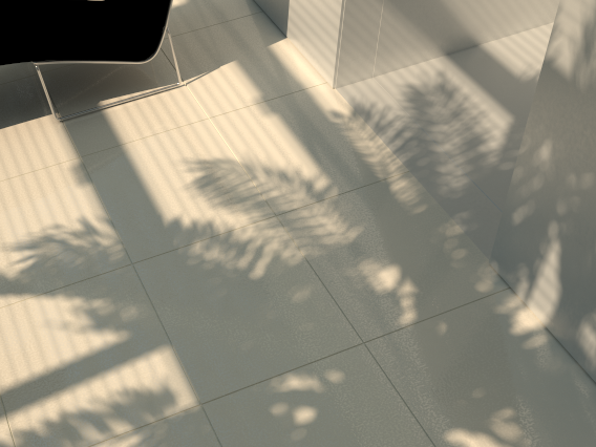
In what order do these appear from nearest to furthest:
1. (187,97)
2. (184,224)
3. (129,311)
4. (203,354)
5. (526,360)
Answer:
(526,360) → (203,354) → (129,311) → (184,224) → (187,97)

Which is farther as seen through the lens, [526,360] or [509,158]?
[509,158]

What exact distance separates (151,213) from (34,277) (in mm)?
745

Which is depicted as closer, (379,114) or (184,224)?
(184,224)

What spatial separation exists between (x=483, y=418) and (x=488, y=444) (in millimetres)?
149

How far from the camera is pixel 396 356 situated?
425cm

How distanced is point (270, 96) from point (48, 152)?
141cm

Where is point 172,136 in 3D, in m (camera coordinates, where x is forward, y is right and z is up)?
(5.96, -0.75, 0.50)

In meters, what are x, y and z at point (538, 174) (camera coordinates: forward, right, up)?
(4.24, 1.09, 0.22)

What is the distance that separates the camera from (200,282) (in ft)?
15.9

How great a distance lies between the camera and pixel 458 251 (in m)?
4.80

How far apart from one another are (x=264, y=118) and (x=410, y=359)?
230 centimetres

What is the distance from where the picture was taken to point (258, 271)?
191 inches

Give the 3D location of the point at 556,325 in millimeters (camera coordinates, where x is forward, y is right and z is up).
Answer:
(4196, 1197, -454)

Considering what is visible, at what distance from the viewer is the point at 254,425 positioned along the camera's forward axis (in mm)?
4005

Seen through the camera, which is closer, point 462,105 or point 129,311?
point 129,311

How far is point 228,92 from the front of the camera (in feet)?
20.7

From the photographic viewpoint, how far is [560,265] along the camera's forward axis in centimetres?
414

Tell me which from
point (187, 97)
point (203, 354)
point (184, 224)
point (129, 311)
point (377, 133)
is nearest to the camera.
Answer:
point (203, 354)

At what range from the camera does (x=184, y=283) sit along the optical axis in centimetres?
484

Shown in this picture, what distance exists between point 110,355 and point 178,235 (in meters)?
0.93

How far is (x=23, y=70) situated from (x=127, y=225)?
203cm

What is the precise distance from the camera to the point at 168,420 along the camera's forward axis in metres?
4.09
